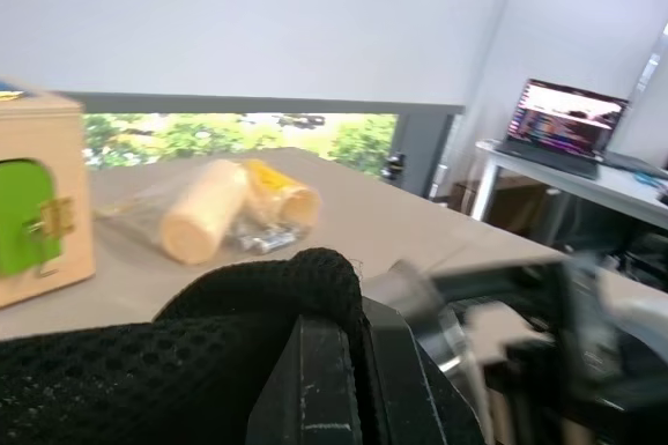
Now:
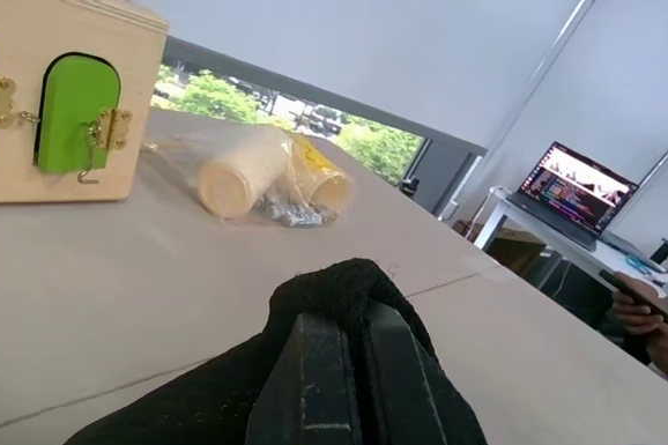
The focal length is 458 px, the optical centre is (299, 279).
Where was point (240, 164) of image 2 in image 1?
[195, 210]
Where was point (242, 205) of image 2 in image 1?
[207, 248]
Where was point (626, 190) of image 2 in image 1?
[617, 107]
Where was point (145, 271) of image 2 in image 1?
hidden
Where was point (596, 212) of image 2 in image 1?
[591, 137]
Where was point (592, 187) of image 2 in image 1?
[580, 114]
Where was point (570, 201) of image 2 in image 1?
[561, 134]
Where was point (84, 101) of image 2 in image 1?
[19, 202]
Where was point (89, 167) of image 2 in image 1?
[44, 259]
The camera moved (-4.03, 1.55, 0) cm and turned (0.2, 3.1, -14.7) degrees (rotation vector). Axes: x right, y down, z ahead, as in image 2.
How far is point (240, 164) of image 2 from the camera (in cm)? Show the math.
Match in image 1: (195, 210)
Lens distortion: small
With the camera's turn undone = (195, 210) rotated by (-0.2, -3.1, 14.7) degrees = (190, 183)
Disparity in x = 190 - 240 = -50 px
Pixels from centre = 190 - 299 = -109 px
Depth = (focal length × move right - pixels from centre × move ahead) / disparity = (458 × (-4.03) - (-109) × 0) / (-50) = (-1845.74 - 0) / (-50) = -1845.74 / (-50) = 36.9 cm
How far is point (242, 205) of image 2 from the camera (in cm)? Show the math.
Match in image 1: (207, 248)
Lens distortion: small
With the camera's turn undone = (207, 248) rotated by (-0.2, -3.1, 14.7) degrees = (192, 223)
Disparity in x = 192 - 242 = -50 px
Pixels from centre = 192 - 299 = -107 px
Depth = (focal length × move right - pixels from centre × move ahead) / disparity = (458 × (-4.03) - (-107) × 0) / (-50) = (-1845.74 - 0) / (-50) = -1845.74 / (-50) = 36.9 cm
